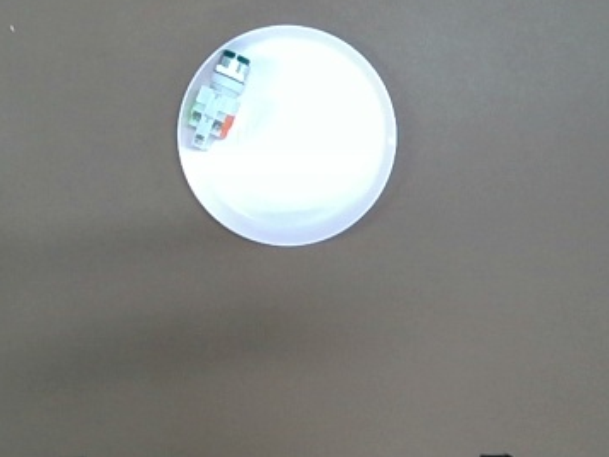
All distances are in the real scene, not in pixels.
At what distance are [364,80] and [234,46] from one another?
0.369 ft

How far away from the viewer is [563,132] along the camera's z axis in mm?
568

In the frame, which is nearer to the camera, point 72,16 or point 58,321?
point 72,16

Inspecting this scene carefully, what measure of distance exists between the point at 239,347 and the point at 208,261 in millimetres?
83

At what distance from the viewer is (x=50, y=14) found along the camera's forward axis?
568mm

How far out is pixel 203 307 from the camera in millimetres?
599

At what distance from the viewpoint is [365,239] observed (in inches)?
23.10

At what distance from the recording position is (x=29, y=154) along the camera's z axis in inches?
23.05

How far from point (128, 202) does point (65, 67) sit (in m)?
0.127

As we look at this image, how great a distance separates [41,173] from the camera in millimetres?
587

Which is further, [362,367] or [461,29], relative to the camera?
[362,367]

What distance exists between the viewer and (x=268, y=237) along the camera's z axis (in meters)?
0.578

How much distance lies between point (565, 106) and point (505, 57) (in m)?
0.068

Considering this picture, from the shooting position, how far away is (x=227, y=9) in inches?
22.18

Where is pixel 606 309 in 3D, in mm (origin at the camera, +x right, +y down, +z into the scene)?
(274, 74, 588)

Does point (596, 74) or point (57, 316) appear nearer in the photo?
point (596, 74)

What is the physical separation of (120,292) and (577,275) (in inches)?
16.21

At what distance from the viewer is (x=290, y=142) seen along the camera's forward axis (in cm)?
57.3

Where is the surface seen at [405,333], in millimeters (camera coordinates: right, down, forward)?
(91, 95, 597)

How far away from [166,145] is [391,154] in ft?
0.642

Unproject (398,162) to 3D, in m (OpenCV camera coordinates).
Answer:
(0.082, -0.058, 0.577)
